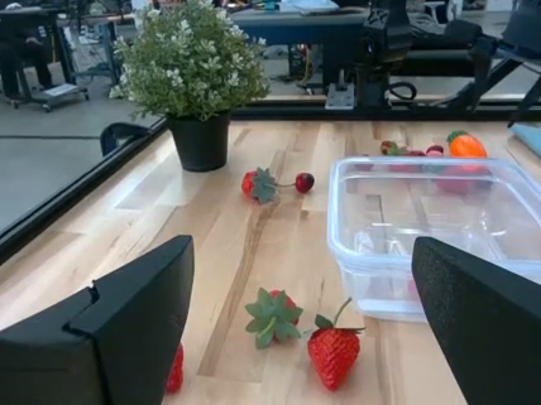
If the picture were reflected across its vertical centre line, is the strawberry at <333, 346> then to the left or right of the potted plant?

left

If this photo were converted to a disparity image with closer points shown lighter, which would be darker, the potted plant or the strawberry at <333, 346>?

the potted plant

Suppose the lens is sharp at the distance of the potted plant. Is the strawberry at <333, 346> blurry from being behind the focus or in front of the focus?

in front of the focus

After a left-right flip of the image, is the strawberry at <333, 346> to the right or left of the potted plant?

left

